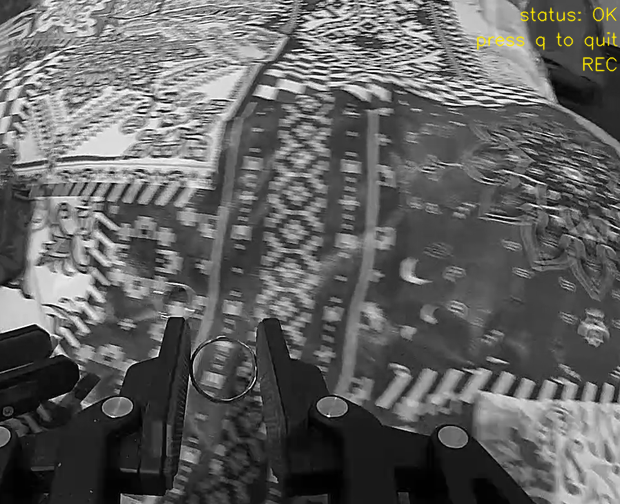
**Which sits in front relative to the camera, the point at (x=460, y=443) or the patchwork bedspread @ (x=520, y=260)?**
The point at (x=460, y=443).

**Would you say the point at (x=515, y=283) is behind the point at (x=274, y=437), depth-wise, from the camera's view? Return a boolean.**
True

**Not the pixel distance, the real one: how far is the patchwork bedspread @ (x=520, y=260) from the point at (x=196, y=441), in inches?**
6.0 inches.

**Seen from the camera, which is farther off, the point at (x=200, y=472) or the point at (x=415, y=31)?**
The point at (x=415, y=31).

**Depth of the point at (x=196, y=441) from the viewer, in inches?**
6.0 inches.

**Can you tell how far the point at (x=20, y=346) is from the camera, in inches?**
5.5 inches.

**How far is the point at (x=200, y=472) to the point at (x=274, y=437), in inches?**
3.7 inches.

